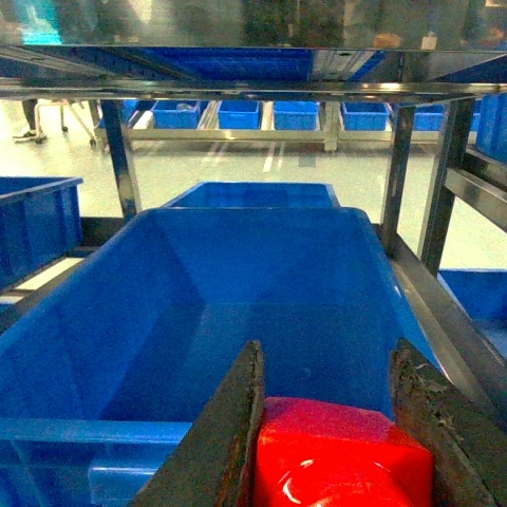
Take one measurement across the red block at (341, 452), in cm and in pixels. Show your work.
True size ≈ 3.1 cm
Opposite edges: (256, 452), (430, 452)
Size in the image = 430 − 256 = 174 px
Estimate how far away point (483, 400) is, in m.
0.545
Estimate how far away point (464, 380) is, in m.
0.588
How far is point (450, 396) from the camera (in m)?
0.076
